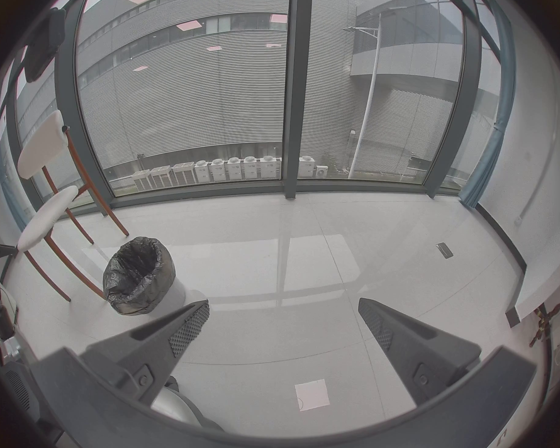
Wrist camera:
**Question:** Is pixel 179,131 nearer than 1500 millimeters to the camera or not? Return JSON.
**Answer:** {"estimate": true}

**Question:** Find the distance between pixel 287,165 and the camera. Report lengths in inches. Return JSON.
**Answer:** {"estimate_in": 32.5}

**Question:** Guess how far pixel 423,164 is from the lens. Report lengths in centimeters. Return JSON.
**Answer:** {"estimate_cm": 101.2}

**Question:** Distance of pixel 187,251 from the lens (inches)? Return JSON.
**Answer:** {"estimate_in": 26.7}

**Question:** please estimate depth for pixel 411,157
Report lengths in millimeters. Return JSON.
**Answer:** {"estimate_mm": 965}

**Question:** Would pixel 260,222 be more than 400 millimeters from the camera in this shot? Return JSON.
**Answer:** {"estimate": true}

